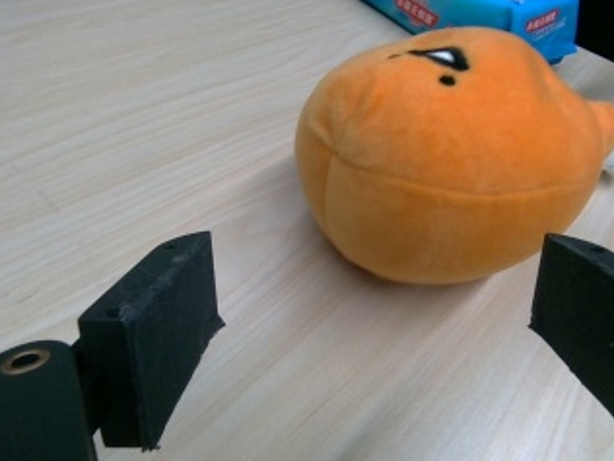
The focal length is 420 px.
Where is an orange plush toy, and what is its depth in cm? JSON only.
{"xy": [453, 146], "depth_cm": 13.9}
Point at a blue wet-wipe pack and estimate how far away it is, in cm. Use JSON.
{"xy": [539, 16], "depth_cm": 35.5}
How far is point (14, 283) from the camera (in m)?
0.179
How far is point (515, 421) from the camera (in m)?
0.175
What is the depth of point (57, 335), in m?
0.167
